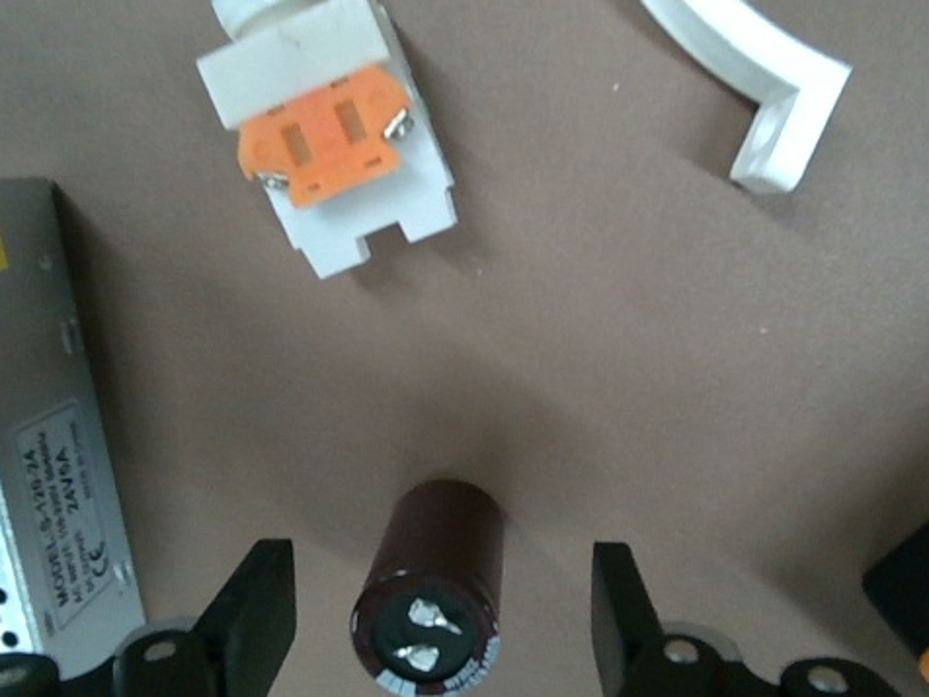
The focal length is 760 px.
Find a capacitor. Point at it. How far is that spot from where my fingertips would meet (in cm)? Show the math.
Where the fingertips would meet: pixel (440, 604), depth ~ 16.4 cm
Capacitor: pixel (428, 604), depth ~ 14.6 cm
Forward = object depth - fingertip depth = 14.6 - 16.4 = -1.8 cm
Right of the fingertips ~ -0.1 cm
Down from the fingertips ~ -0.7 cm
Distance = sqrt(forward**2 + right**2 + down**2) = sqrt((-1.8)**2 + (-0.1)**2 + (-0.7)**2) = 1.9 cm
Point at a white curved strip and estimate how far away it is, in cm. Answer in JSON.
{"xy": [797, 84], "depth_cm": 14.4}
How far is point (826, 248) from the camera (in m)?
0.17
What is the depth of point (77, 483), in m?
0.18
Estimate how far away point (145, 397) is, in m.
0.19
